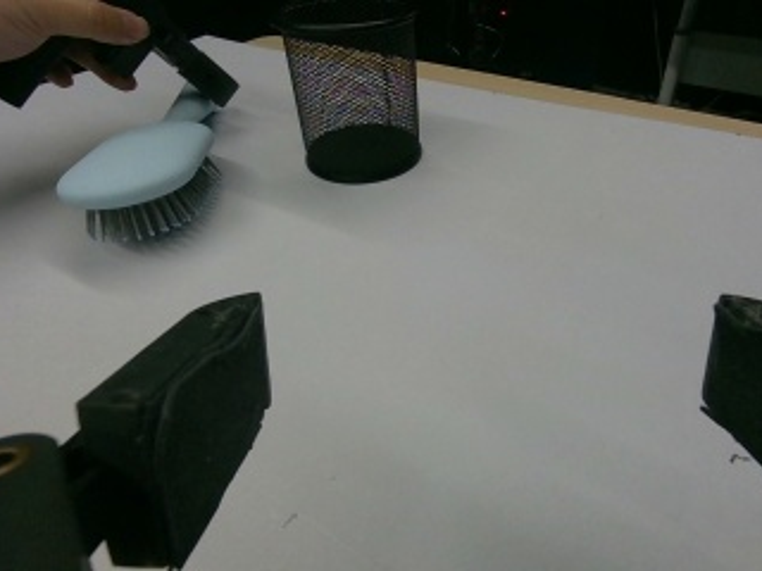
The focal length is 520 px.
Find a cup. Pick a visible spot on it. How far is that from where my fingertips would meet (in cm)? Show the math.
Where the fingertips would meet: at (480, 314), depth: about 11.2 cm
Cup: at (346, 36), depth: about 28.5 cm
Forward = object depth - fingertip depth = 28.5 - 11.2 = 17.3 cm
Right of the fingertips: about -6.0 cm
Down from the fingertips: about -14.4 cm
Straight-line distance = sqrt(forward^2 + right^2 + down^2) = sqrt(17.3^2 + (-6.0)^2 + (-14.4)^2) = 23.3 cm
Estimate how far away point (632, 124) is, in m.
0.40
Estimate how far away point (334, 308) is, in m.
0.25
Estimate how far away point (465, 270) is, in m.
0.27
